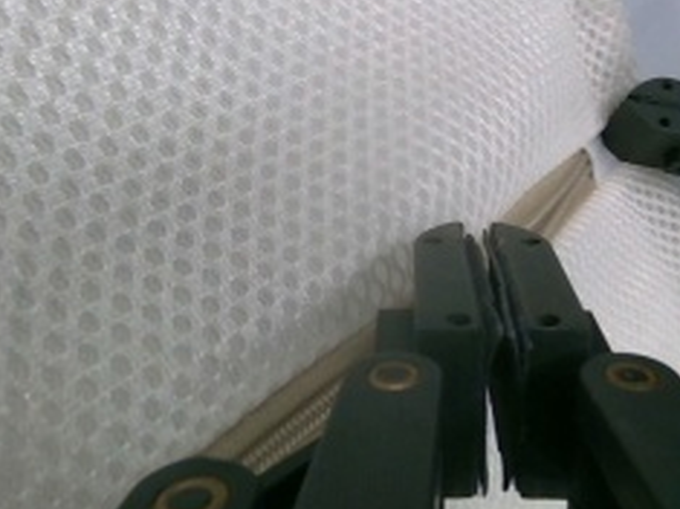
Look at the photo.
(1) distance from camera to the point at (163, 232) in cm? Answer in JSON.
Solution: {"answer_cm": 10.6}
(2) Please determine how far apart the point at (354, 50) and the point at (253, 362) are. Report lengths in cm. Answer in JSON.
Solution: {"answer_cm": 6.8}
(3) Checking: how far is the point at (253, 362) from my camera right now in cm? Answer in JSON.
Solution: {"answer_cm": 10.0}
